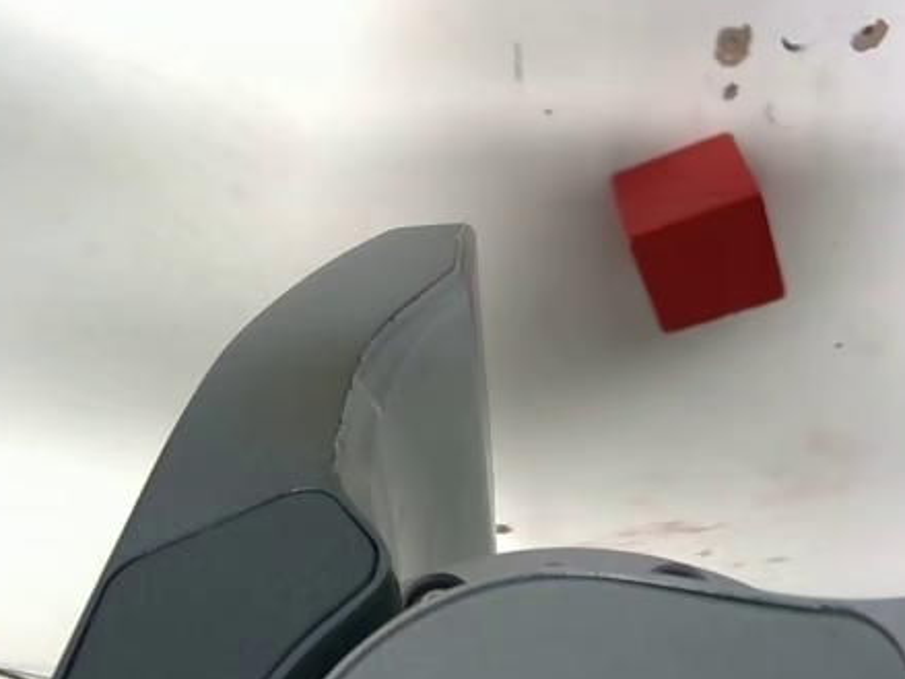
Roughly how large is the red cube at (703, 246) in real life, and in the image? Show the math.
True size ≈ 5.4 cm
Endpoints: (672, 153), (727, 315)
Size in pixels = √((727 − 672)² + (315 − 153)²) = 171 px
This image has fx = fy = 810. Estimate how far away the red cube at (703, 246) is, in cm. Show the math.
Distance from the camera = focal length × true size ÷ size in pixels = 810 × 5.4 ÷ 171 = 25.6 cm
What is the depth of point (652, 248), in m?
0.237
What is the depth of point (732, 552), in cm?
38.2
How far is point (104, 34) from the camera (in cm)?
23.9
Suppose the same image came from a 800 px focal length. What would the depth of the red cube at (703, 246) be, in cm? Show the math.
Distance from the camera = focal length × true size ÷ size in pixels = 800 × 5.4 ÷ 171 = 25.3 cm
